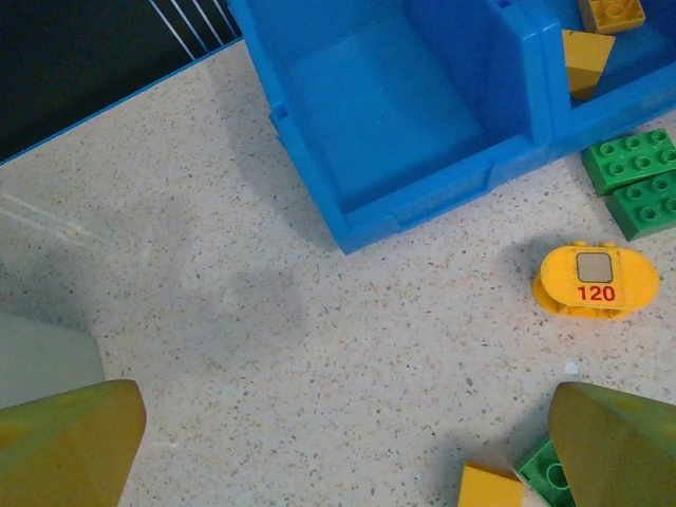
Operator: If this photo were flipped left-to-right, on which side would the green brick at (618, 163) appear, right or left?
A) right
B) left
Robot: B)
Operator: A curtain is lowered over the photo from its top edge. Which of the yellow brick at (587, 50) or the green lego at (539, 467) gets covered first?
A) the yellow brick
B) the green lego
Robot: A)
Operator: If arms enter from the left and right edges of the photo and the nearer arm always does the grasp, should the right arm take the green lego at (539, 467)?
A) yes
B) no
Robot: A)
Operator: Would a small rightward step of the gripper, as seen by the wrist camera, shrink its side-to-side gap to the green brick at (618, 163)?
A) yes
B) no
Robot: A)
